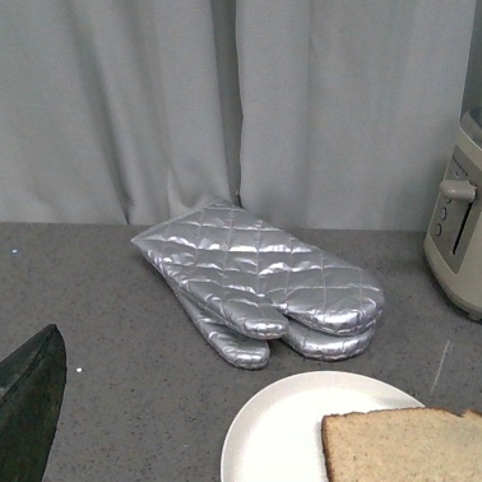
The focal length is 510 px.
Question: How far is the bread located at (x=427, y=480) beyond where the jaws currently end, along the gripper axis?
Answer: about 14.5 cm

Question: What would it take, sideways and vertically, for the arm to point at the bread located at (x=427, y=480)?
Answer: right 13.3 cm and down 25.4 cm

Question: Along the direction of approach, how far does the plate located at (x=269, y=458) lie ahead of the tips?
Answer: about 17.9 cm

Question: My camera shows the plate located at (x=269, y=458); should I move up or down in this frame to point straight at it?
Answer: down

